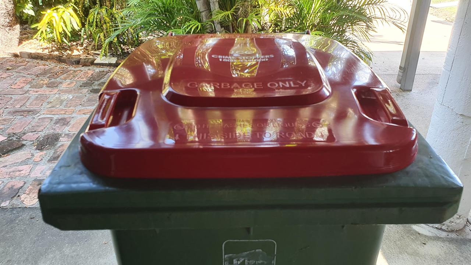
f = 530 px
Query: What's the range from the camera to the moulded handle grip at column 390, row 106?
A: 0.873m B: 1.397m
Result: A
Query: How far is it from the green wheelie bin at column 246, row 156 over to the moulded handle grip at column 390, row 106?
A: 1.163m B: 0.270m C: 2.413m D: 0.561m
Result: B
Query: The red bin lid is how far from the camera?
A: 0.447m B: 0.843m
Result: B
